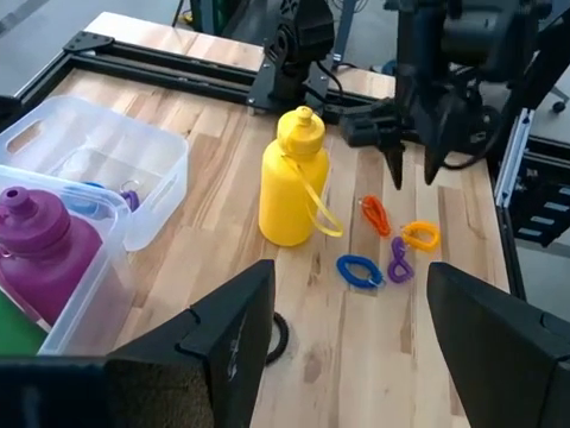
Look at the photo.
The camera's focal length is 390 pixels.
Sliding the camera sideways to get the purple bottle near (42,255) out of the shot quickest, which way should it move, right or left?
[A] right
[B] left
A
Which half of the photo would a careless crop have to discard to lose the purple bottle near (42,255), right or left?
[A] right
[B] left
B
